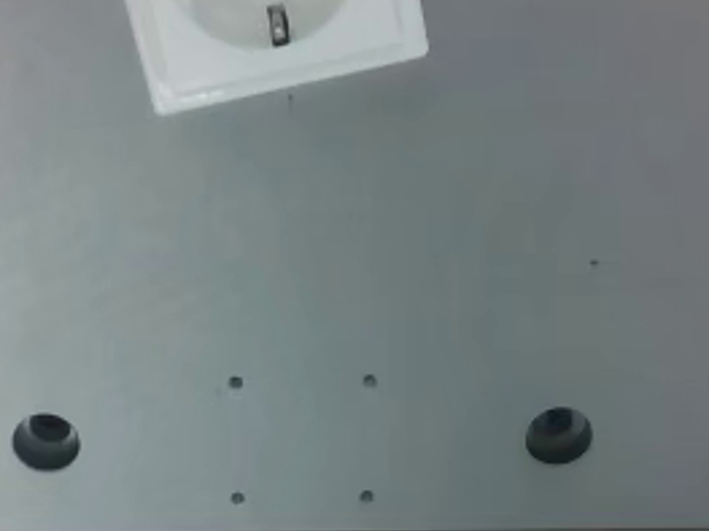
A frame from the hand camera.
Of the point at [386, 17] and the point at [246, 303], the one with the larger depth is the point at [246, 303].
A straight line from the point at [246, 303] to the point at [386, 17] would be 11 cm long.
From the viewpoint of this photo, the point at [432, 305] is 43 cm away.
